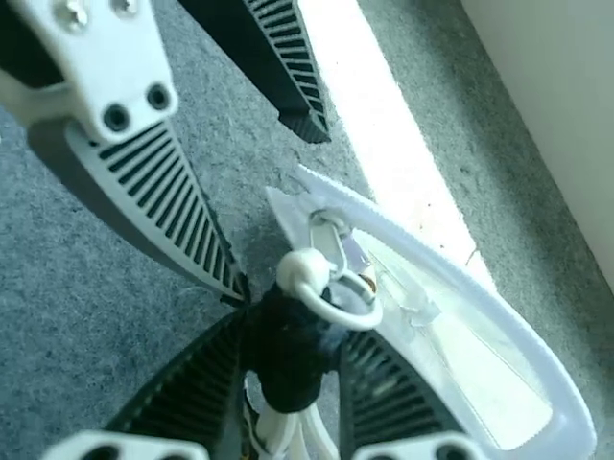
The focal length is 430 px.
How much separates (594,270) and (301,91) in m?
0.47

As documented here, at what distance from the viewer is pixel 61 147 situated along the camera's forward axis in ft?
0.27

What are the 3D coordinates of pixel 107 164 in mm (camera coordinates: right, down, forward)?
(-42, -13, 87)

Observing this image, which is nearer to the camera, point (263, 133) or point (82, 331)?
point (82, 331)

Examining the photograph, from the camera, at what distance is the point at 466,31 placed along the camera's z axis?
512 mm

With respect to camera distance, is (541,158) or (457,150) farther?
(541,158)

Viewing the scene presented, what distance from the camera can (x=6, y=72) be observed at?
0.262 ft

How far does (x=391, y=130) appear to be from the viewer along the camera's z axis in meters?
0.40

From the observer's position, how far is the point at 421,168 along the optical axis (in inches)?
15.73

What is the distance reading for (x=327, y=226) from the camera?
4.51 inches

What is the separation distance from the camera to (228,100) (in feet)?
1.06

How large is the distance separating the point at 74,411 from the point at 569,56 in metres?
0.53

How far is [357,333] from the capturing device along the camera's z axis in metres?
0.10

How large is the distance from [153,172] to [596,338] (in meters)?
0.48

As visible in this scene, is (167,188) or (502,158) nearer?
(167,188)

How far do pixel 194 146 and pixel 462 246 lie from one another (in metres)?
0.25

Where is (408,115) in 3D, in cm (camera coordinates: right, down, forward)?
(8.6, -11.0, 41.4)
